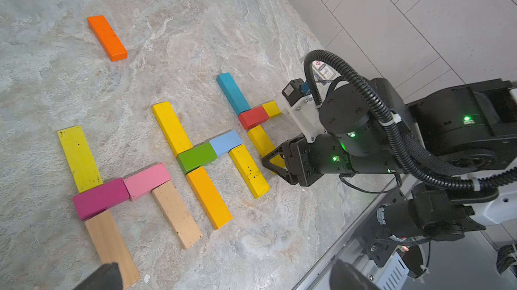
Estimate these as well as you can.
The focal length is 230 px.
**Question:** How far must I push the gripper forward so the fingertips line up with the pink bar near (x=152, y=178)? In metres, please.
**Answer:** Looks like 0.204 m.

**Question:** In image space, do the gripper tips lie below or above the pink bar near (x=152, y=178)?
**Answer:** The gripper tips appear below the pink bar near (x=152, y=178) in the image.

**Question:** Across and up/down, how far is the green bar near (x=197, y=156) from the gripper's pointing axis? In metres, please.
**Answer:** It's 0.048 m to the left and 0.095 m down in the gripper's frame.

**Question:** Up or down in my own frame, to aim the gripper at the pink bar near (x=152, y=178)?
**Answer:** In the gripper frame, pointing straight at the pink bar near (x=152, y=178) requires the gripper to move down.

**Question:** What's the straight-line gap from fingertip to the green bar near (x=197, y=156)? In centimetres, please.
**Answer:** My estimate: 27.3 cm.

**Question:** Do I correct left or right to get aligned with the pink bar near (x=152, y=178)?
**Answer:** Confirmed: left.

